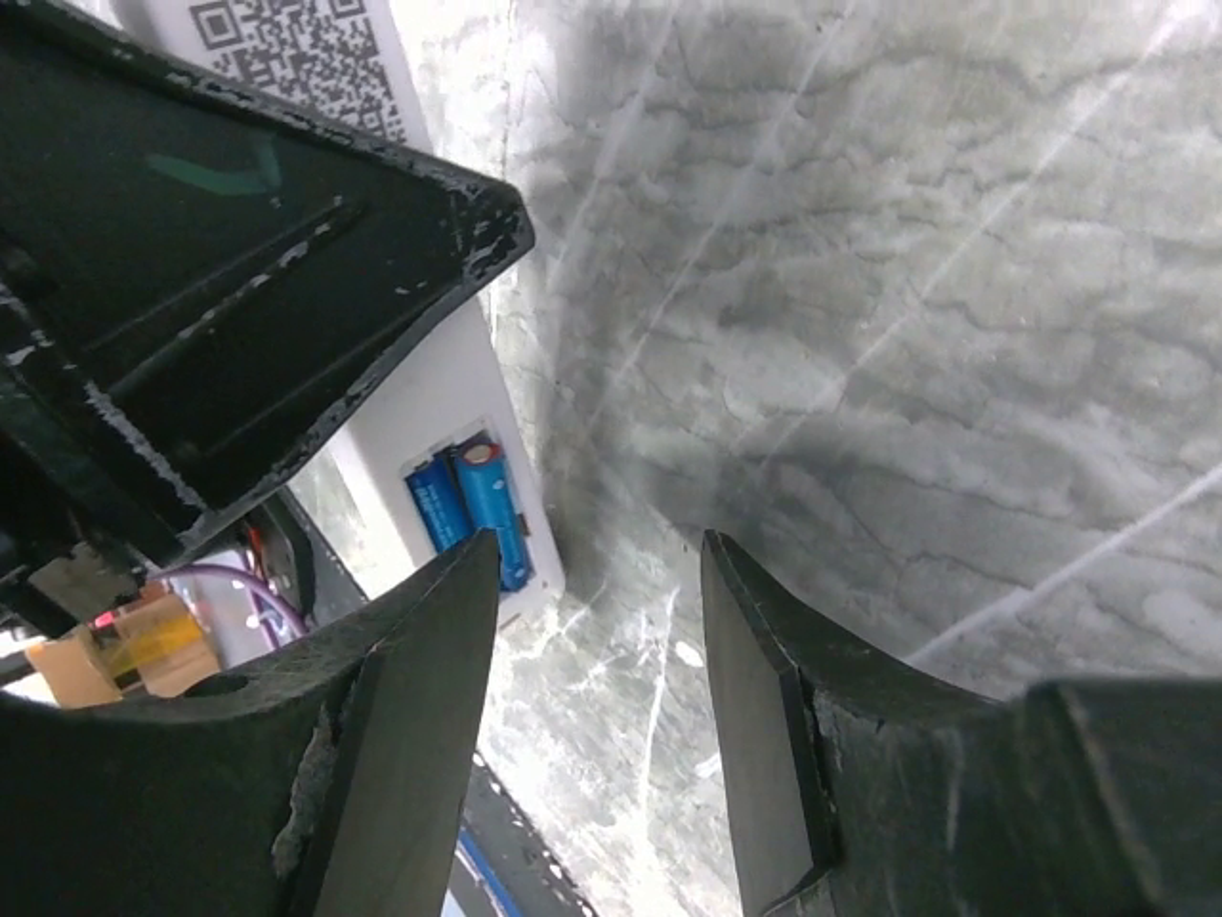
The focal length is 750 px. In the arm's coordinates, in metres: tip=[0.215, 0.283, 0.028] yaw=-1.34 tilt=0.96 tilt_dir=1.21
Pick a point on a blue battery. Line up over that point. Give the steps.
Blue battery: pixel (482, 459)
Spot straight below the gripper: (669, 518)
Error right in the image ≈ -0.028 m
Error up in the image ≈ 0.012 m
Image right, in the arm's axes = (cos(yaw), sin(yaw)) = (cos(-1.34), sin(-1.34)) = (0.229, -0.973)
Image up, in the arm's axes = (-sin(yaw), cos(yaw)) = (0.973, 0.229)
Move = error right × image right + error up × image up = -0.028 × (0.229, -0.973) + 0.012 × (0.973, 0.229) = (0.005, 0.030) m
Target = tip + move = (0.215, 0.283) + (0.005, 0.030) = (0.220, 0.313) m
Length of the move = √(0.005² + 0.030²) = 0.030 m
Lined up to begin with (within 0.02 m)? 0.030 ≥ 0.02, so no
